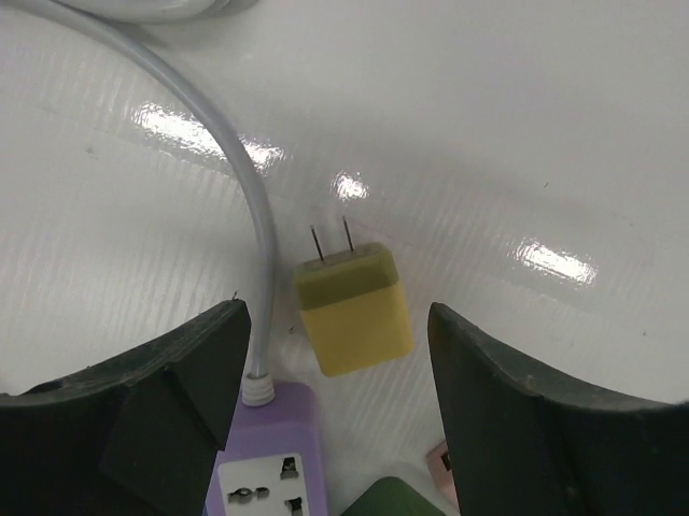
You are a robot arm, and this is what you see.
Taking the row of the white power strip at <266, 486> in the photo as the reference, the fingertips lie above it.
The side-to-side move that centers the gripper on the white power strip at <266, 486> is 3 centimeters to the left.
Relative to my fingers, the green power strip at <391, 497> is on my right.
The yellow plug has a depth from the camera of 16 centimeters.
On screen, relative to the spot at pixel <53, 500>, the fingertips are higher.
